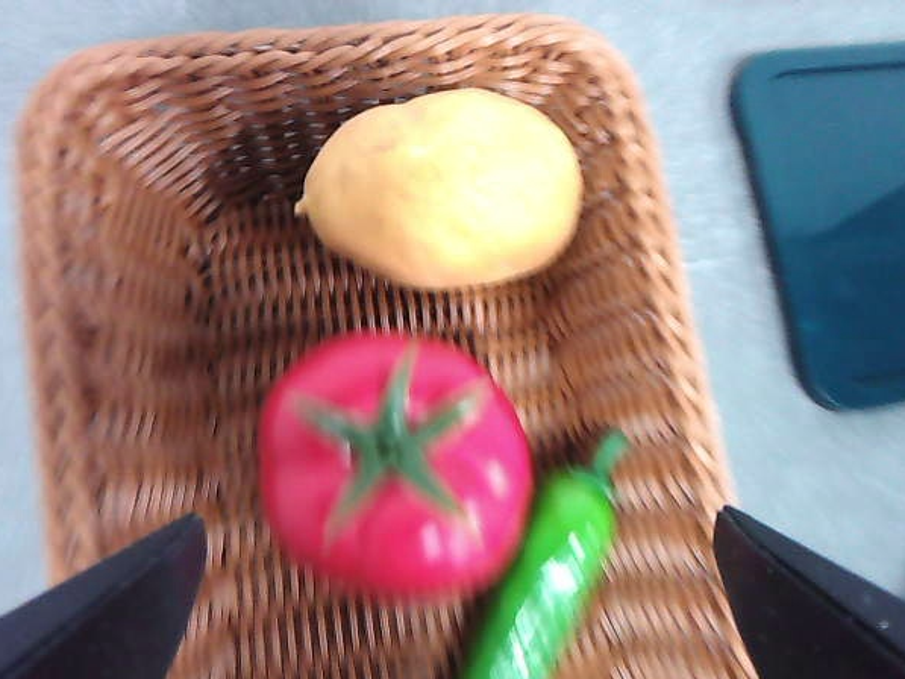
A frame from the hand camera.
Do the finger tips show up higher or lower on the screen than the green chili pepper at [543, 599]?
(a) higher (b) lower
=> a
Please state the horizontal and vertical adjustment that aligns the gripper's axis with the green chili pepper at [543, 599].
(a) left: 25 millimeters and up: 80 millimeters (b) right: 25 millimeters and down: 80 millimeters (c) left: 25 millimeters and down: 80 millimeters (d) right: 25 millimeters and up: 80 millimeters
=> b
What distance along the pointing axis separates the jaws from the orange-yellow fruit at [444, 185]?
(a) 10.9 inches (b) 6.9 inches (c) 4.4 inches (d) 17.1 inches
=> c
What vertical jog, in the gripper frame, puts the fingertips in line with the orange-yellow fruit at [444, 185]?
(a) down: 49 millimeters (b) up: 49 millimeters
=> b
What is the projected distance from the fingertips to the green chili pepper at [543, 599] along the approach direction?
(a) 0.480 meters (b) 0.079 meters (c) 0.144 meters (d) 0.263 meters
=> b
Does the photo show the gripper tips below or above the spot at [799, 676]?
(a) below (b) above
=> b
